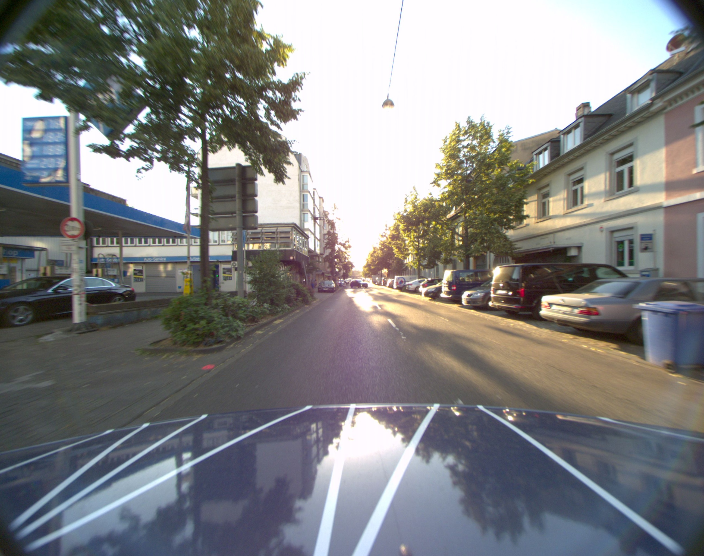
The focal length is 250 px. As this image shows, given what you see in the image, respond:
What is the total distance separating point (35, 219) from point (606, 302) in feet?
67.0

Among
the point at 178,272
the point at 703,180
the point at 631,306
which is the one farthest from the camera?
the point at 178,272

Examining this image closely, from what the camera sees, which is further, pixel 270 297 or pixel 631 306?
pixel 270 297

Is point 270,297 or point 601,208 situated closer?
point 270,297

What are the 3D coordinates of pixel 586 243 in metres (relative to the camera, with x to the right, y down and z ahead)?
(12.38, -1.97, 13.14)

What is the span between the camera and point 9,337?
6488 mm

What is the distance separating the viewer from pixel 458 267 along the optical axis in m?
29.6

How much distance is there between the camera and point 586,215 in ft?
42.9

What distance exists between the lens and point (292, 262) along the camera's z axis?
28.8 metres

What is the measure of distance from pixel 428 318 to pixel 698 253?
31.7 ft

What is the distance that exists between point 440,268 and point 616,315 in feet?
104

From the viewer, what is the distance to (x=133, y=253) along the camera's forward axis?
26.0 m

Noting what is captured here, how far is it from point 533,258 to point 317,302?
600 inches

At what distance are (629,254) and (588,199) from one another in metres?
3.45

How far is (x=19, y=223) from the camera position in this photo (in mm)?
11295

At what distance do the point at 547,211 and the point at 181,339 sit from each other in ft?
66.9

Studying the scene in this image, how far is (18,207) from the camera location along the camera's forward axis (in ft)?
29.0

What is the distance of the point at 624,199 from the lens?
11.3 m

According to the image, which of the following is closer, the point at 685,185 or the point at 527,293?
the point at 527,293

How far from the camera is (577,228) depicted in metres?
13.6

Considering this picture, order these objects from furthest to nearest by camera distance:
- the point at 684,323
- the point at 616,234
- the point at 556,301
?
the point at 616,234
the point at 556,301
the point at 684,323

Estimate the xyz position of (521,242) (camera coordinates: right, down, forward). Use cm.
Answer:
(1239, -285, 1817)

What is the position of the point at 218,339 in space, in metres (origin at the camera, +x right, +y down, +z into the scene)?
(-2.96, 1.28, 5.41)
